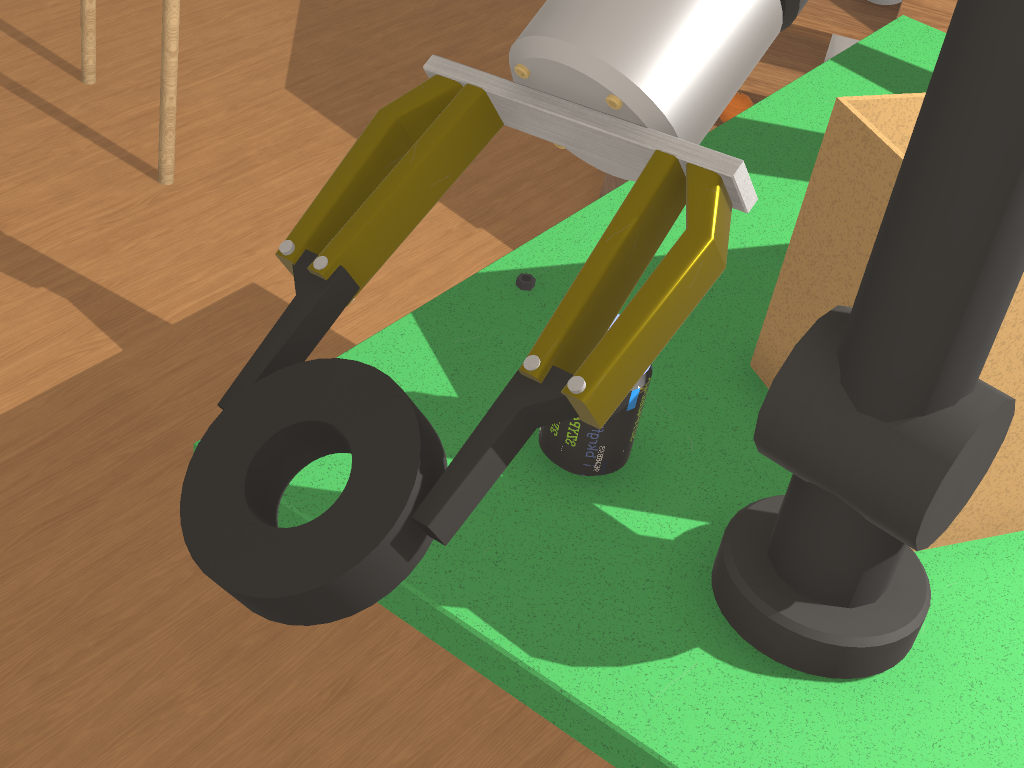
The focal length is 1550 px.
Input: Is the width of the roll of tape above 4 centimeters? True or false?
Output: true
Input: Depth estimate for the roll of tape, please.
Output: about 42.6 centimeters
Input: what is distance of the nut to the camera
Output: about 116.0 centimeters
